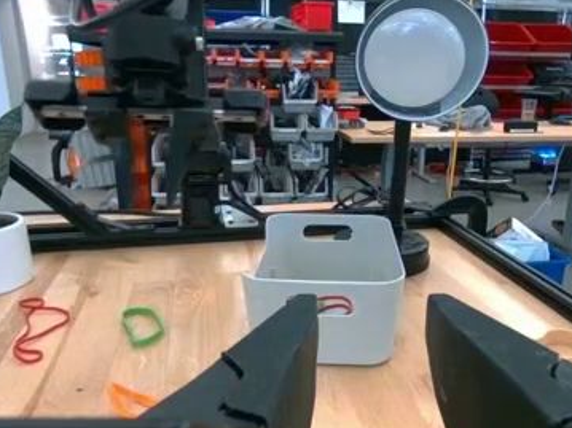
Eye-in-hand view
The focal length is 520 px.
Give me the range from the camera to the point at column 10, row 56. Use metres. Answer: 4.88
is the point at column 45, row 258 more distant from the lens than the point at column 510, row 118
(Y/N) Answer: N
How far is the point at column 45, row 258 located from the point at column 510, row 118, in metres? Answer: 2.97
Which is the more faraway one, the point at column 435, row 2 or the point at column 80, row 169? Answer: point at column 80, row 169
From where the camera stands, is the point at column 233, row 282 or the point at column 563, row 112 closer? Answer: point at column 233, row 282
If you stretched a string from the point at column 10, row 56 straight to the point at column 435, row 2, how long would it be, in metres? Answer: 5.28
